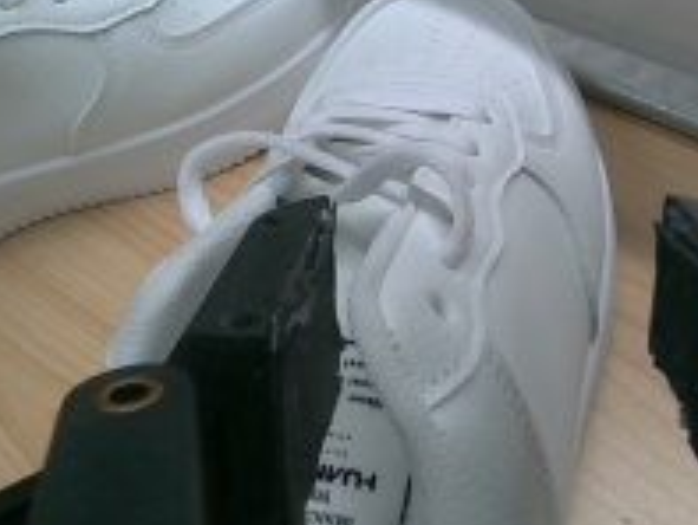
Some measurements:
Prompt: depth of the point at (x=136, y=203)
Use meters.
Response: 0.30 m

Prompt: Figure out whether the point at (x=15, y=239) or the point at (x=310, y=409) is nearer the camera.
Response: the point at (x=310, y=409)

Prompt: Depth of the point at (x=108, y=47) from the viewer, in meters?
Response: 0.25 m

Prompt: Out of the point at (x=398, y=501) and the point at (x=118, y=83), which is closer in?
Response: the point at (x=398, y=501)

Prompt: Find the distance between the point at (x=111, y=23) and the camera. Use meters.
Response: 0.25 m

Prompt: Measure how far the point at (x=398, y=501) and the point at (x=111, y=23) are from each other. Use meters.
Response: 0.18 m

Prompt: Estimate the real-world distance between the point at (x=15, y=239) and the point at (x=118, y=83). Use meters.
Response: 0.08 m

